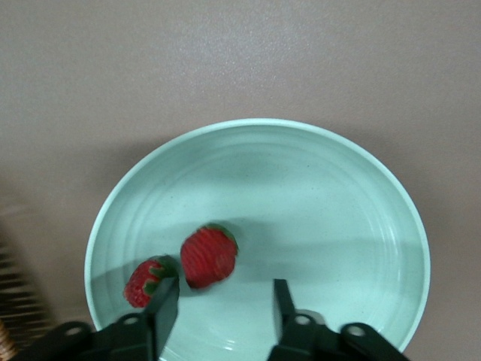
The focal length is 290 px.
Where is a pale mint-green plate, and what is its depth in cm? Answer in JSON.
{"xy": [319, 217], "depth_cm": 18.0}
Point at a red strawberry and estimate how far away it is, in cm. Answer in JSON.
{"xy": [209, 251], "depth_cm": 16.2}
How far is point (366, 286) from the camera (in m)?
0.19
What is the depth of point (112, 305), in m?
0.18
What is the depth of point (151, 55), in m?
0.16
